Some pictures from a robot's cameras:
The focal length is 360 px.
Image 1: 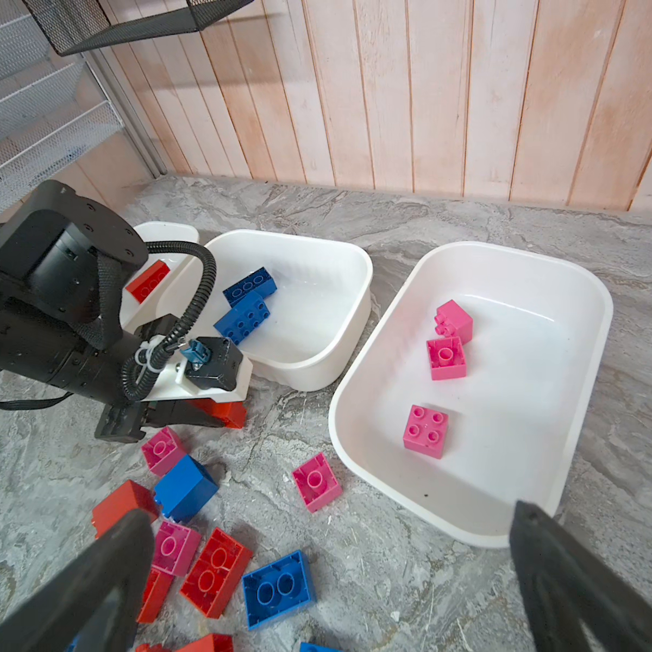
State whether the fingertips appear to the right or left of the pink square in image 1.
Right.
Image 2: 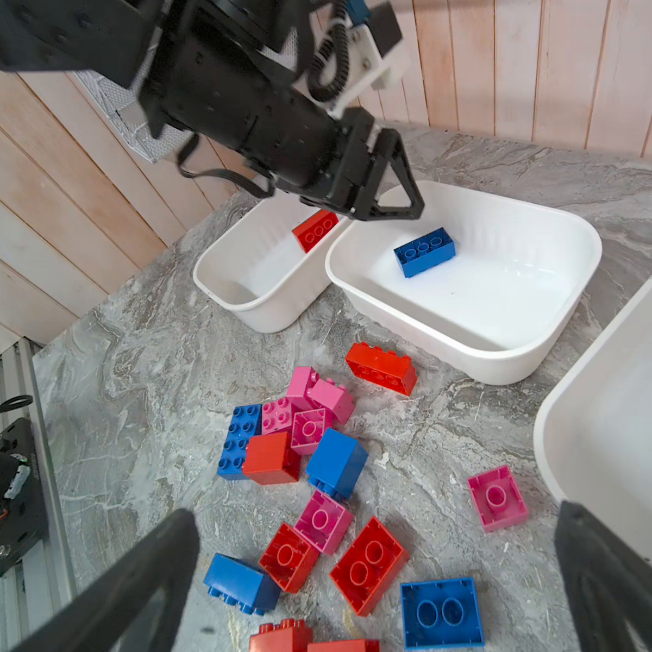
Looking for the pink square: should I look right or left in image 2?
Right.
